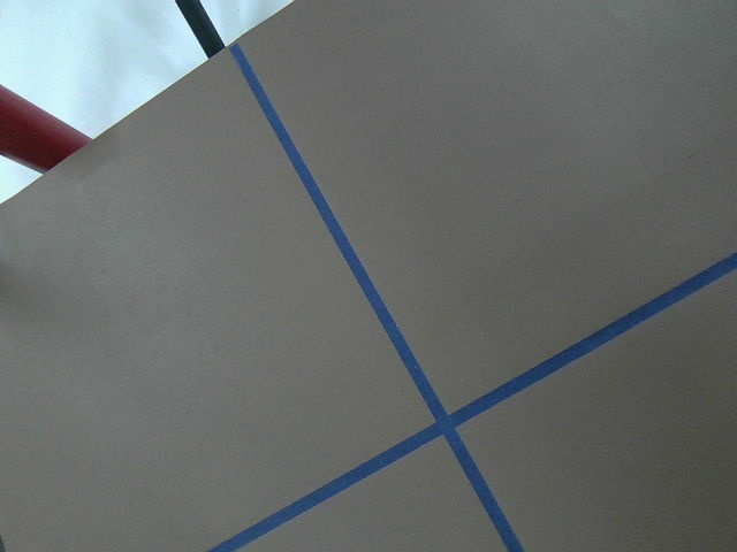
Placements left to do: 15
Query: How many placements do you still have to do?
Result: 15 placements
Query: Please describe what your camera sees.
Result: A plain grey-brown surface fills most of the view, with two blue lines crossing toward the lower right. At the upper left, past the edge of the surface, there is a pale area with a red bar-like object and a dark narrow strip.
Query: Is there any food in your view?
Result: No, there is no food in view.
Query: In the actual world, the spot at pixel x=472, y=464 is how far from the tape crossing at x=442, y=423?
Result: 3.5 centimetres.
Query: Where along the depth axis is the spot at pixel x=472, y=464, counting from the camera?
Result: 39.5 centimetres.
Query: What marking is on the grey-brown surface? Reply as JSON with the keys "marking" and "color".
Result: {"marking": "two crossing lines", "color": "blue"}
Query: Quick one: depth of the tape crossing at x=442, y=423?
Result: 40.5 centimetres.
